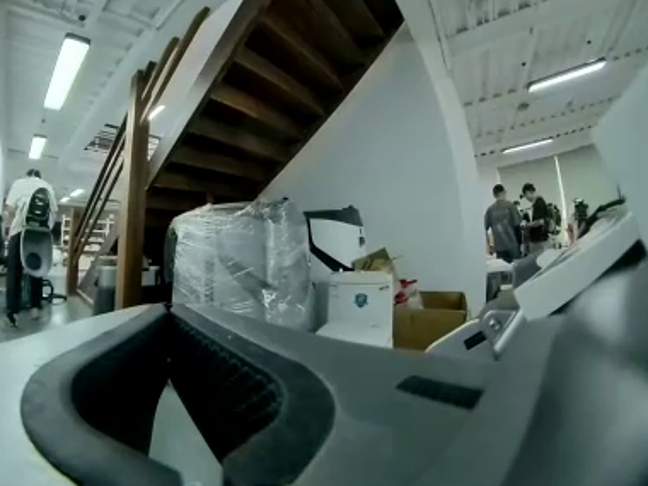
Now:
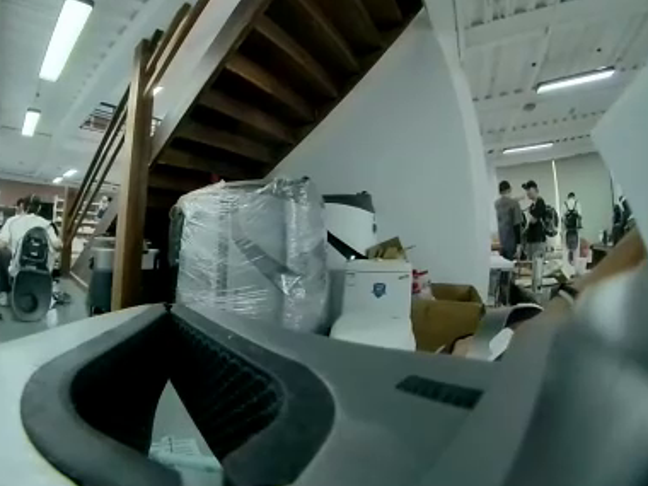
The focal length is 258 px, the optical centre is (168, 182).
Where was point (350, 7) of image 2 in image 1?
[328, 31]
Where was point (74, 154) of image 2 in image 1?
[80, 174]
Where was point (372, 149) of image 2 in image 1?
[358, 164]
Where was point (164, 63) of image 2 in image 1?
[158, 92]
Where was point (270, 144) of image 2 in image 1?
[262, 163]
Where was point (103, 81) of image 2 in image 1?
[104, 107]
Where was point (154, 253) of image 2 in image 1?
[154, 270]
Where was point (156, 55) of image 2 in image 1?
[150, 85]
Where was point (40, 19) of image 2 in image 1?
[41, 54]
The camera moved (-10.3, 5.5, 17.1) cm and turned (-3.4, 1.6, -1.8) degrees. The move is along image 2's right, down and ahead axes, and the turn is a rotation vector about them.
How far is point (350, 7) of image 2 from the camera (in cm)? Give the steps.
In image 1: (328, 31)
Lens distortion: too large to triangulate
Estimated depth ~ 152.5 cm
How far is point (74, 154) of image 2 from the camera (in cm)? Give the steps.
In image 1: (80, 174)
Lens distortion: small
Without the rotation = (80, 174) rotated by (3.4, -1.6, 1.8) degrees = (72, 156)
Shift in x = 72 - 74 = -2 px, too small to triangulate
Estimated depth ~ 512.0 cm
